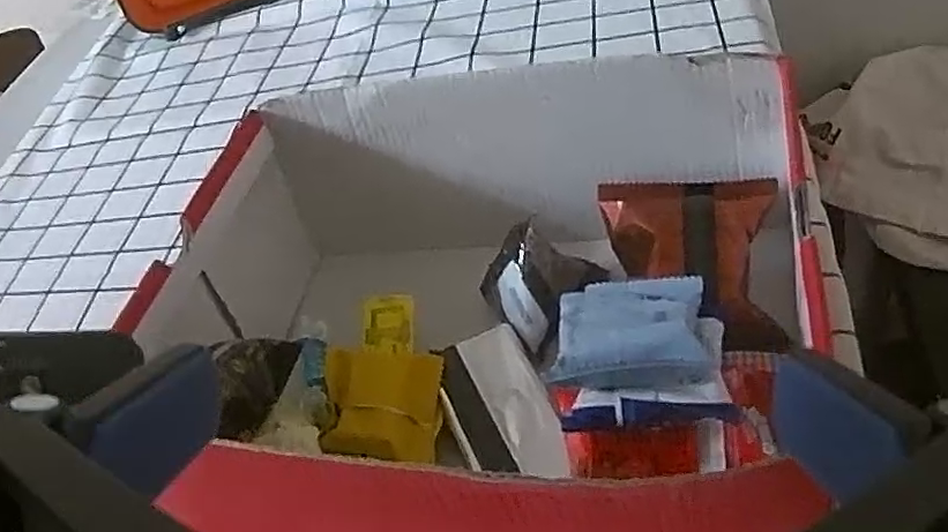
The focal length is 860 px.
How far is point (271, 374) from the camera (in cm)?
33.7
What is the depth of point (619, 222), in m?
0.406
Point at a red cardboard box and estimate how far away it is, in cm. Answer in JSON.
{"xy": [486, 512], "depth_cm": 25.1}
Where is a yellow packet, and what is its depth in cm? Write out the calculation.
Location: (388, 391)
Edges: (334, 400), (440, 410)
Size in pixels = √((440 − 334)² + (410 − 400)²) = 106 px
Real size ≈ 4.6 cm
Distance from the camera = focal length × real size / size in pixels = 860 × 4.6 / 106 = 37.3 cm
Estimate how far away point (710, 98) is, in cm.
39.3
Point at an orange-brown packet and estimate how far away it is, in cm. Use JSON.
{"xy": [688, 230], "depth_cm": 37.6}
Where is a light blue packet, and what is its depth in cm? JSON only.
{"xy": [631, 334], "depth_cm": 30.3}
